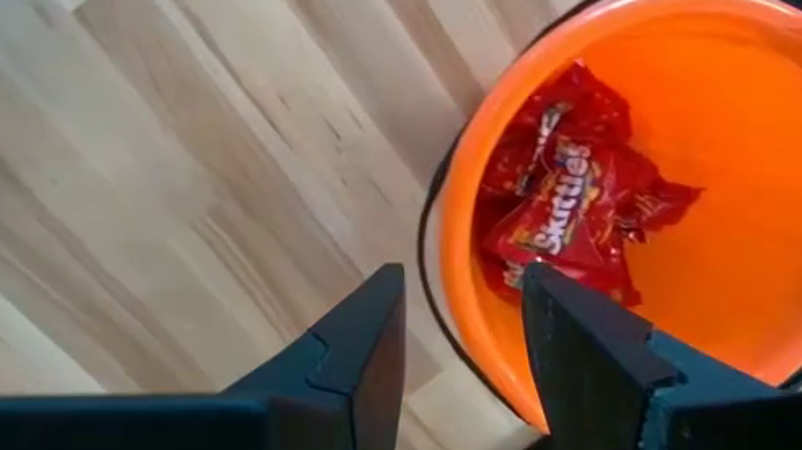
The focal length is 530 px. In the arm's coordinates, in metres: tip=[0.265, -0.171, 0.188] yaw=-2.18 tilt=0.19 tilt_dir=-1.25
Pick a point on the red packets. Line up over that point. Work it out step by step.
Red packets: pixel (574, 211)
Going straight down, the gripper lands at: (401, 154)
Error right in the image: about 0.076 m
Error up in the image: about -0.019 m
Image right, in the arm's axes = (cos(yaw), sin(yaw)) = (cos(-2.18), sin(-2.18)) = (-0.572, -0.820)
Image up, in the arm's axes = (-sin(yaw), cos(yaw)) = (0.820, -0.572)
Move = error right * image right + error up * image up = 0.076 * (-0.572, -0.820) + (-0.019) * (0.820, -0.572) = (-0.059, -0.051) m
Goal = tip + move = (0.265, -0.171) + (-0.059, -0.051) = (0.206, -0.222) m
Distance to move = sqrt((-0.059)^2 + (-0.051)^2) = 0.078 m
Already lined up (within 0.02 m)? 0.078 >= 0.02, so no
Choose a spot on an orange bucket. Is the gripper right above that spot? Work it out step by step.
Orange bucket: pixel (770, 145)
Going straight down, the gripper lands at: (401, 154)
Error right in the image: about 0.153 m
Error up in the image: about 0.014 m
Image right, in the arm's axes = (cos(yaw), sin(yaw)) = (cos(-2.18), sin(-2.18)) = (-0.572, -0.820)
Image up, in the arm's axes = (-sin(yaw), cos(yaw)) = (0.820, -0.572)
Move = error right * image right + error up * image up = 0.153 * (-0.572, -0.820) + 0.014 * (0.820, -0.572) = (-0.076, -0.133) m
Goal = tip + move = (0.265, -0.171) + (-0.076, -0.133) = (0.189, -0.304) m
Distance to move = sqrt((-0.076)^2 + (-0.133)^2) = 0.153 m
Lined up (within 0.02 m)? 0.153 >= 0.02, so no
